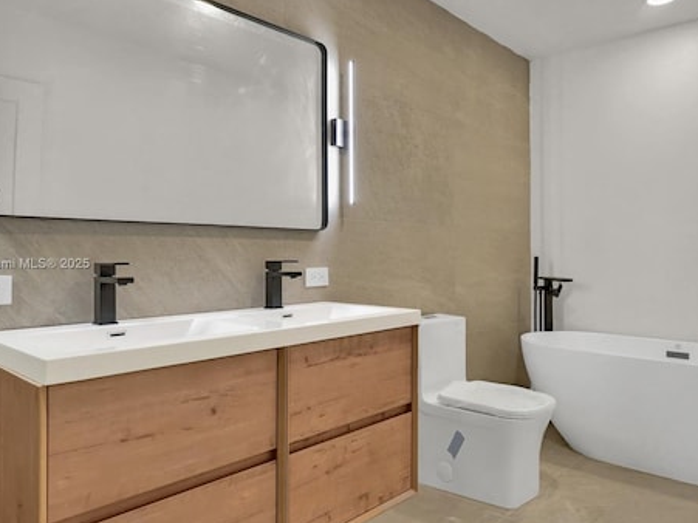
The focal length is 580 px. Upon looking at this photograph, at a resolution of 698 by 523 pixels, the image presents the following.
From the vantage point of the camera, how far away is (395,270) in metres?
2.99

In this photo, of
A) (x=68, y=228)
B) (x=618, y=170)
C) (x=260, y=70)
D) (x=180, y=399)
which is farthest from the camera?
(x=618, y=170)

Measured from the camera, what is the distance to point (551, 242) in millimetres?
4019

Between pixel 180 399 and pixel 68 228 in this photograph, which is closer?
pixel 180 399

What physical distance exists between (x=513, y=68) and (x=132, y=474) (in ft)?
11.6

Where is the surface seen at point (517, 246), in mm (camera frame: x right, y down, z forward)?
(1178, -102, 3970)

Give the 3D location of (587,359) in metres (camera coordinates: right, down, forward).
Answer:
(1.23, 0.51, 2.92)

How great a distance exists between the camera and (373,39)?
288cm

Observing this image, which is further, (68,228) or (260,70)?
(260,70)

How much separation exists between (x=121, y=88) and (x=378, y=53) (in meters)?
1.37

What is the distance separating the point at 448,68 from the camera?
11.0ft

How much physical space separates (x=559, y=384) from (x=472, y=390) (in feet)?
1.91

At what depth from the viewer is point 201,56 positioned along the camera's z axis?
218cm

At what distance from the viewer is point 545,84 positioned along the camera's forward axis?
13.3 ft

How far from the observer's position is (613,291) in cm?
369

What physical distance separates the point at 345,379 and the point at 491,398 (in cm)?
101

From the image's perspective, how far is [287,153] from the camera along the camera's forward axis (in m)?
2.46

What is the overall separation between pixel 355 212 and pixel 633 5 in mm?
2031

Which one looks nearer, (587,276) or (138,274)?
(138,274)

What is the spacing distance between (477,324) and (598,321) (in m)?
0.88

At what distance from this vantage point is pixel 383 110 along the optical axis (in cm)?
293

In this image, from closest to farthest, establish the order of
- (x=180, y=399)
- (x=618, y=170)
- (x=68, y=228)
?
1. (x=180, y=399)
2. (x=68, y=228)
3. (x=618, y=170)

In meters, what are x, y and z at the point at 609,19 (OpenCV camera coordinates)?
(1.56, -1.45, 3.38)
